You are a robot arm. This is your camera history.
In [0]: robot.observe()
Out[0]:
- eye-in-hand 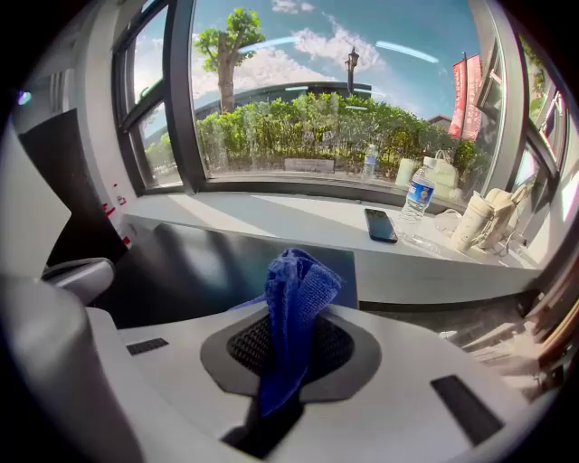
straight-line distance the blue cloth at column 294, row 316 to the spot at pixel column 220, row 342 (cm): 4.3
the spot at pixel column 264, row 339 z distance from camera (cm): 7.5
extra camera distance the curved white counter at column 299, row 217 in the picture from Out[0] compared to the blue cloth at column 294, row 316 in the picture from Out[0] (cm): 35.9
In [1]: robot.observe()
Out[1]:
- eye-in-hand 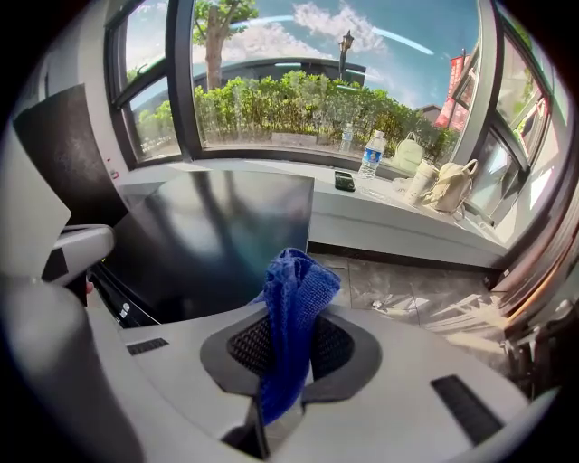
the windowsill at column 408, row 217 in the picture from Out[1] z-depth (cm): 46.7
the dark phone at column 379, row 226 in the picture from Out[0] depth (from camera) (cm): 37.2
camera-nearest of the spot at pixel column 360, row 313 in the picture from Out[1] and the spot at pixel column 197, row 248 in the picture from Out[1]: spot at pixel column 360, row 313 in the picture from Out[1]
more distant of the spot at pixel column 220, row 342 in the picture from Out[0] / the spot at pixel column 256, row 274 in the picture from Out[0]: spot at pixel column 256, row 274 in the picture from Out[0]
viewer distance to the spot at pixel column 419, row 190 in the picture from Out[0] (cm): 25.4
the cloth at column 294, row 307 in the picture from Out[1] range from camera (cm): 7.5
